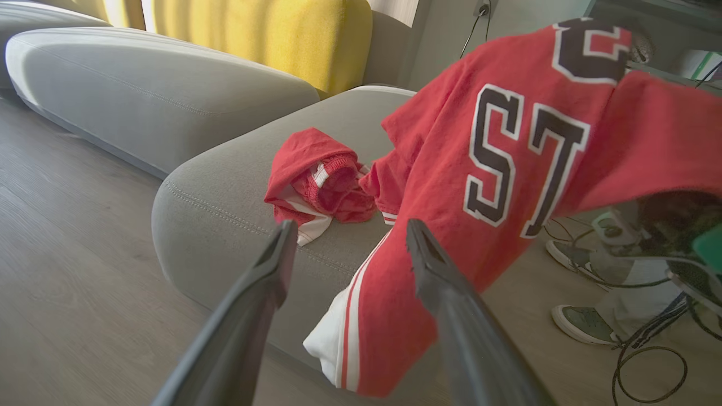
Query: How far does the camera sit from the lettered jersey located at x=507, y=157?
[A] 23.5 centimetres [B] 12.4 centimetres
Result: [B]
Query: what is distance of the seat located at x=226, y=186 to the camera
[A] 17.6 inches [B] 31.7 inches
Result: [A]
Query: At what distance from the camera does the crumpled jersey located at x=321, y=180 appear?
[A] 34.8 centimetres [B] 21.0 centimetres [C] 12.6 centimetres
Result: [A]
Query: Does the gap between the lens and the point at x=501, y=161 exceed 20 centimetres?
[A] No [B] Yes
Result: [A]
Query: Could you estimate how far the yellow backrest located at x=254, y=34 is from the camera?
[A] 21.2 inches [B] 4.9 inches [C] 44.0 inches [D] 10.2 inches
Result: [C]
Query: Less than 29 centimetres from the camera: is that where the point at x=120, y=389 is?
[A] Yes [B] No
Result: [B]
